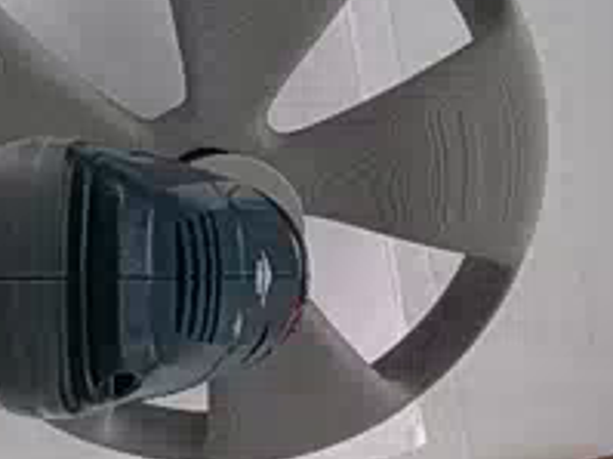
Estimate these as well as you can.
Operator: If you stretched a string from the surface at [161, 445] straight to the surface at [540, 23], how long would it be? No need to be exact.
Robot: Approx. 36 inches.
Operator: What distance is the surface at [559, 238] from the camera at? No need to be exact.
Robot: Approx. 45 inches.
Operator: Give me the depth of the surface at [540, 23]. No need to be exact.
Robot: Approx. 41 inches.
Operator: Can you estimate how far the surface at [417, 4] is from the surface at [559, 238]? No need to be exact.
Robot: Approx. 18 inches.
